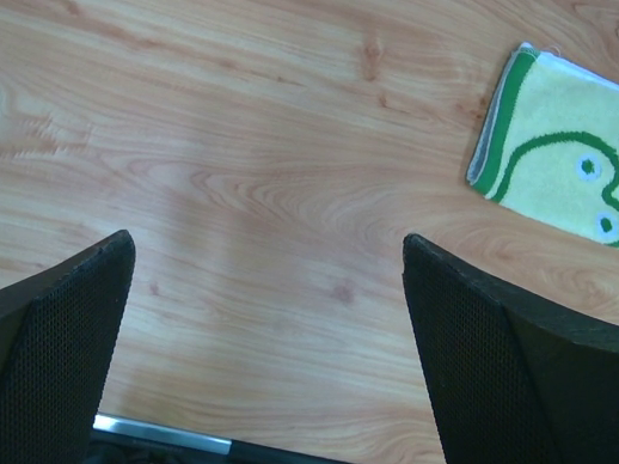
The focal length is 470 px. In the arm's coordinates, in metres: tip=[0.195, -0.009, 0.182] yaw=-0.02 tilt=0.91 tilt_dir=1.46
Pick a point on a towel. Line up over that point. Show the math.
Towel: pixel (558, 158)
Going straight down, the gripper lands at: (239, 223)
Offset right in the picture ~ 0.238 m
Offset up in the picture ~ 0.050 m
Picture right, in the arm's axes = (cos(yaw), sin(yaw)) = (cos(-0.02), sin(-0.02)) = (1.000, -0.020)
Picture up, in the arm's axes = (-sin(yaw), cos(yaw)) = (0.020, 1.000)
Move = offset right * picture right + offset up * picture up = 0.238 * (1.000, -0.020) + 0.050 * (0.020, 1.000) = (0.239, 0.045) m
Goal = tip + move = (0.195, -0.009) + (0.239, 0.045) = (0.434, 0.036) m
Length of the move = sqrt(0.239**2 + 0.045**2) = 0.243 m
Lined up before moving (within 0.02 m)? 0.243 >= 0.02, so no
